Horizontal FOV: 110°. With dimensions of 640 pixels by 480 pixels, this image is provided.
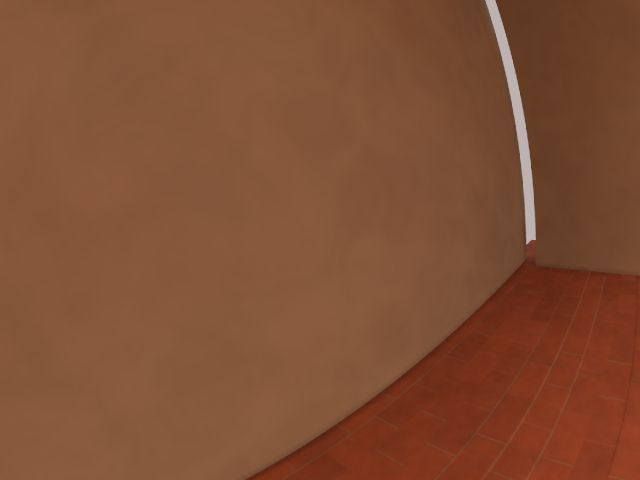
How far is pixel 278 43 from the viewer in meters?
1.08

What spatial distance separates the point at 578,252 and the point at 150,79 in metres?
3.14

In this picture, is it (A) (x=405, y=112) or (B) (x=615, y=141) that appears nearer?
(A) (x=405, y=112)

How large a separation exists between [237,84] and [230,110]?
0.327ft

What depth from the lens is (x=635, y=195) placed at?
1742mm

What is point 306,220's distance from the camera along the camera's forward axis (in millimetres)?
1208

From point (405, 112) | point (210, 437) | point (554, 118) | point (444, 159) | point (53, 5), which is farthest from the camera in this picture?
point (554, 118)

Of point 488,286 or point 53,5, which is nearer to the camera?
point 53,5

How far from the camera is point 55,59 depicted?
633 millimetres

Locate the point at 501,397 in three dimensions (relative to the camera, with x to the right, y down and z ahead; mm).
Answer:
(842, 730, 1261)

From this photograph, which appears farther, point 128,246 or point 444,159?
point 444,159

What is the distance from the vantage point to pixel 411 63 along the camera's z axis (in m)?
1.57

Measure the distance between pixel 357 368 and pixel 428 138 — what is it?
122.7cm

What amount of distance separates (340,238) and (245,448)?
0.92 metres

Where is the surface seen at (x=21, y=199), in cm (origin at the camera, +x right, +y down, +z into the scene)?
(-79.6, -10.8, 62.8)

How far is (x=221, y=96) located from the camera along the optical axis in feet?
3.19

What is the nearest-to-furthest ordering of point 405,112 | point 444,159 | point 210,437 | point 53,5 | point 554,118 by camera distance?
point 53,5 < point 210,437 < point 405,112 < point 444,159 < point 554,118

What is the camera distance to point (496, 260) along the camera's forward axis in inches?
91.28

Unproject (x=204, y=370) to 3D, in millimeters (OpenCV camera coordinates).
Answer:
(-378, 428, 986)

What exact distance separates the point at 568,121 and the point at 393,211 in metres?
1.96

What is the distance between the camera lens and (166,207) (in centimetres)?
89.7

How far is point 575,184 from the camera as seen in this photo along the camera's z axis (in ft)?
7.07

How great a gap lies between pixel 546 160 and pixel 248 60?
252.9cm
